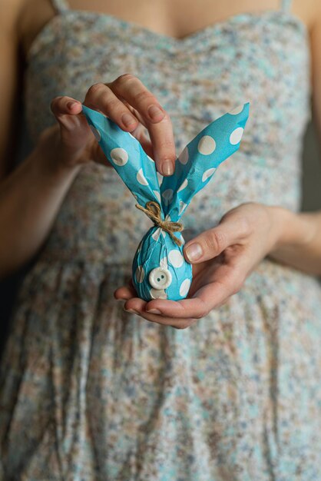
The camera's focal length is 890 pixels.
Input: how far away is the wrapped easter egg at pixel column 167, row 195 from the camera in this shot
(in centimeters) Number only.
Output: 66.5
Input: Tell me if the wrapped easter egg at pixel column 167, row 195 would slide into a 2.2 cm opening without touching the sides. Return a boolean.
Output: False
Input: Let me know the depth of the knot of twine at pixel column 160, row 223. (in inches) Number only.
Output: 25.8
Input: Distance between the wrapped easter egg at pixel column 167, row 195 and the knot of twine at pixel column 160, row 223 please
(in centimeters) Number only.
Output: 2.3
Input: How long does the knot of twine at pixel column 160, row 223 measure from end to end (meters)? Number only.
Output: 0.045
